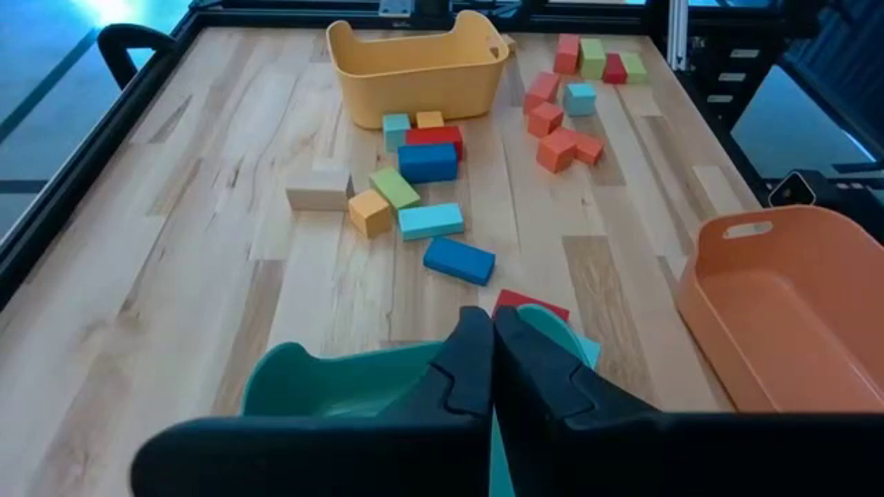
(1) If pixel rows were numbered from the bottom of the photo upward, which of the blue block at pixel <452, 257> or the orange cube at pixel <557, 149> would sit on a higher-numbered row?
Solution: The orange cube.
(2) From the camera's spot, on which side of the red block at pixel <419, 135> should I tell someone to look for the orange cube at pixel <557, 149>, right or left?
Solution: Right.
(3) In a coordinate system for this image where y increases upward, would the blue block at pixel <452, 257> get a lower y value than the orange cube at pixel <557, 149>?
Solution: Yes.
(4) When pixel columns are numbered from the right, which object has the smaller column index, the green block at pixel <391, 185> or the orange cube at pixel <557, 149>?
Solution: The orange cube.
